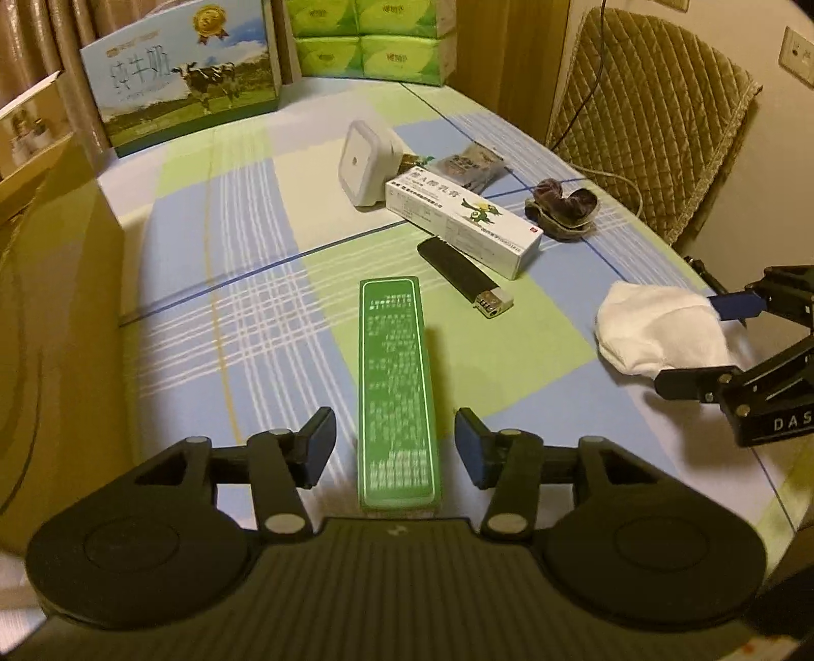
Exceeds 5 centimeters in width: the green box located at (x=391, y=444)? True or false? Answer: false
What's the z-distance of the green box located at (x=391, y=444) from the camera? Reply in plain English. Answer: Looks like 13.0 centimeters.
